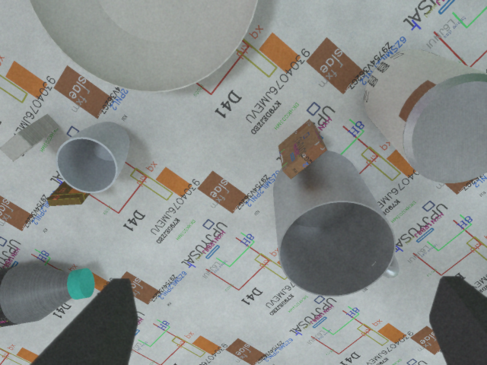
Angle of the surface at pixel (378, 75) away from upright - 0 degrees
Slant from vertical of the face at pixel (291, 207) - 0 degrees
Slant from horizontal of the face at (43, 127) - 90 degrees
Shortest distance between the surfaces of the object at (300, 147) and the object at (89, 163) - 13.2 cm
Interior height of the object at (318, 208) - 10.0 cm
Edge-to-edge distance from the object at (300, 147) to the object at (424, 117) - 4.4 cm
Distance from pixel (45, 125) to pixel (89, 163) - 4.9 cm
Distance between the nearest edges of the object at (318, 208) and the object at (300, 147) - 0.7 cm
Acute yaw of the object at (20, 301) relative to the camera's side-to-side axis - 13 degrees
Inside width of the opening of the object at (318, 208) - 8.6 cm
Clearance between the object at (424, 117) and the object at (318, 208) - 3.9 cm
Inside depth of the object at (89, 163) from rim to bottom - 5.4 cm
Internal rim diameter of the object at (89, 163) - 4.6 cm
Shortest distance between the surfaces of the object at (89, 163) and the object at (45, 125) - 2.2 cm
